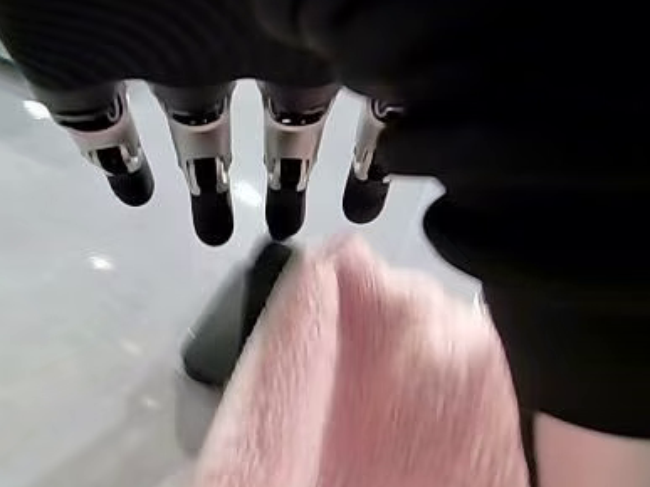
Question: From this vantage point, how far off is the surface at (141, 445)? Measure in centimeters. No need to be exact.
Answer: 19 cm

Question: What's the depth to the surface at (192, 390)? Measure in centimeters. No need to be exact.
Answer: 20 cm

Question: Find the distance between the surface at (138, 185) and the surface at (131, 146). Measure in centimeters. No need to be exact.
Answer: 2 cm

